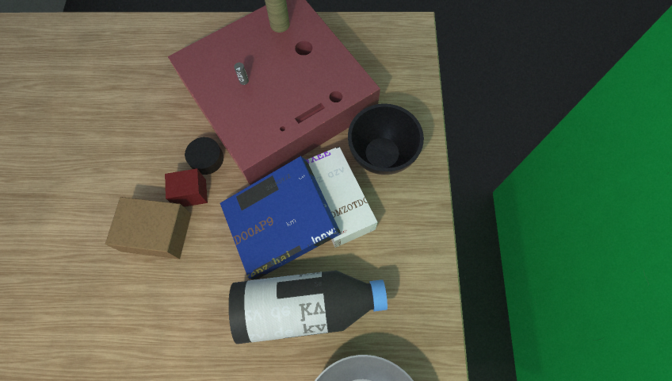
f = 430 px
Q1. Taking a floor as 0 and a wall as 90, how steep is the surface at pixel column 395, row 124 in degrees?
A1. 64

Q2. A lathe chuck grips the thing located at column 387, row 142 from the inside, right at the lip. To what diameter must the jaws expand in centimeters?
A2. 7.7

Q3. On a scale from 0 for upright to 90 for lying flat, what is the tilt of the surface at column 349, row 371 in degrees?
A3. 44

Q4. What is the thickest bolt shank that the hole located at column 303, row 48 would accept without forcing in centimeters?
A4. 2.1

